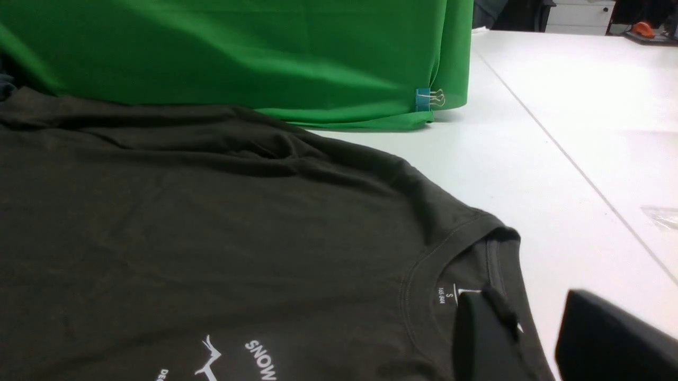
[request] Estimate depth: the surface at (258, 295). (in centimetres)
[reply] 36.6 centimetres
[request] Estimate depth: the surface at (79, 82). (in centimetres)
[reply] 66.9 centimetres
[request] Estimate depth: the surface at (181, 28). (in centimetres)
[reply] 61.8 centimetres
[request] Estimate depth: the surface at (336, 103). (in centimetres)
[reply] 66.6 centimetres
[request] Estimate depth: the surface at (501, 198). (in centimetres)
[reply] 50.0 centimetres
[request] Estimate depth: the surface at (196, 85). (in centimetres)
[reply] 66.2 centimetres
